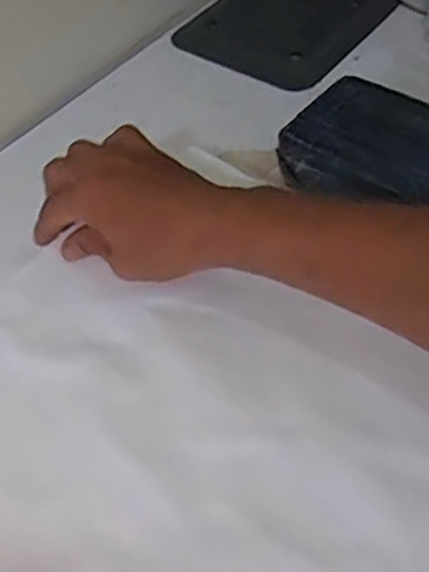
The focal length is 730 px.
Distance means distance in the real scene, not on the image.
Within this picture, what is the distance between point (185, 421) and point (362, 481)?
4.13 inches

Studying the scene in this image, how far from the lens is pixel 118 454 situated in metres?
0.418

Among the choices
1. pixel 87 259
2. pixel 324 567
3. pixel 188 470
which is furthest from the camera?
pixel 87 259

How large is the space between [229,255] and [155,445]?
0.374 ft

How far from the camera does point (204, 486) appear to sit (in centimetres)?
39.9

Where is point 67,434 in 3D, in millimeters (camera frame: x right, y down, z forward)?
(-83, 84, 431)

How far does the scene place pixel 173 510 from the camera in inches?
15.49

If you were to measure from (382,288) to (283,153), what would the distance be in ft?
0.917

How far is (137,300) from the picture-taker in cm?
48.5

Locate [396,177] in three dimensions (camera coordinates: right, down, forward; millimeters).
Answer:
(142, -85, 555)

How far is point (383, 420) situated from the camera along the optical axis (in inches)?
16.00

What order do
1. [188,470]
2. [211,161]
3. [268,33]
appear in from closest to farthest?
[188,470] < [211,161] < [268,33]

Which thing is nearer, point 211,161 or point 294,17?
point 211,161

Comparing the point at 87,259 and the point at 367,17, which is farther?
the point at 367,17

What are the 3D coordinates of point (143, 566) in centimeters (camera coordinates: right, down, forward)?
(-3.5, 13.9, 37.9)

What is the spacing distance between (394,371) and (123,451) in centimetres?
16.0

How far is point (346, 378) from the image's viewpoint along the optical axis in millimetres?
425

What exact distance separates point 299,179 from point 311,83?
164 millimetres

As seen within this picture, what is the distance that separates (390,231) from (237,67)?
1.541 ft

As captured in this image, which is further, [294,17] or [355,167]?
[294,17]

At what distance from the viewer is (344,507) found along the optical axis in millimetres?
380

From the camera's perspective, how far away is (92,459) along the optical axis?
1.377 feet

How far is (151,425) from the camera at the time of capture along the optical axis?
1.399 ft
